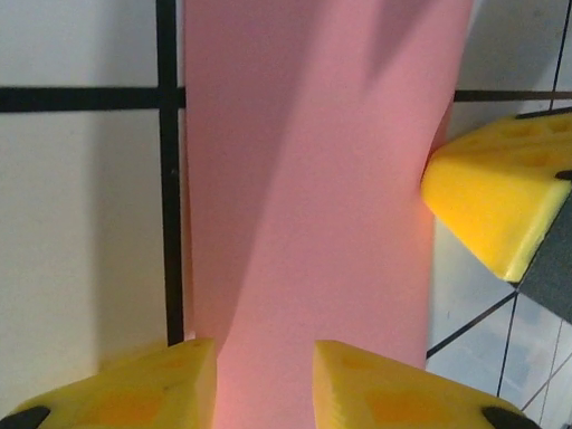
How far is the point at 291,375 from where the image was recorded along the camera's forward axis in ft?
0.40

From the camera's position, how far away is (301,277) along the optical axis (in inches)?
4.51

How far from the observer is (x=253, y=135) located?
9.3 cm

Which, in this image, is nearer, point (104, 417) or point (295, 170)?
point (104, 417)

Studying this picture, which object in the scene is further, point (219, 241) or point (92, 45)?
point (219, 241)

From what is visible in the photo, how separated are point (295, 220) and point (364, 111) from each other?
3.5 centimetres

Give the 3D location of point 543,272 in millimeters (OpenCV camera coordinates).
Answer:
(70, 16, 126)

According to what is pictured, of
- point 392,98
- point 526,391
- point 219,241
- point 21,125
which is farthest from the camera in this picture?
point 526,391

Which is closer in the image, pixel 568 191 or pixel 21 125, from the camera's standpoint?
pixel 21 125

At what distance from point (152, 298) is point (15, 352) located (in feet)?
0.08

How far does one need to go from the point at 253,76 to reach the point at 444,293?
0.13 metres

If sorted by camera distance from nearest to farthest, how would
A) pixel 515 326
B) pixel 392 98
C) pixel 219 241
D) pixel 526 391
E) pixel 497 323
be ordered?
pixel 219 241, pixel 392 98, pixel 497 323, pixel 515 326, pixel 526 391

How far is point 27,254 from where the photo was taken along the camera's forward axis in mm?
68

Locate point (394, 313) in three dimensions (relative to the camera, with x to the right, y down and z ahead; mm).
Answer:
(36, 33, 152)

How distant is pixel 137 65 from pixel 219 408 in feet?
0.26

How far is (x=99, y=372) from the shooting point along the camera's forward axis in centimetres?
8.2

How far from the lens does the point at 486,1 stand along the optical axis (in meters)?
0.15

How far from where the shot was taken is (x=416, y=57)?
12.8cm

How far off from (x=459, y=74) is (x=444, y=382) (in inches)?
4.26

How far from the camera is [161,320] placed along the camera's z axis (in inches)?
3.48

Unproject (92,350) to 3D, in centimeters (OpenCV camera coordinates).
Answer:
(-3.6, 2.5, 7.9)

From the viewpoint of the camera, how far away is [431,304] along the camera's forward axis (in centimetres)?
17.2

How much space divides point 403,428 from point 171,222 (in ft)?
0.17
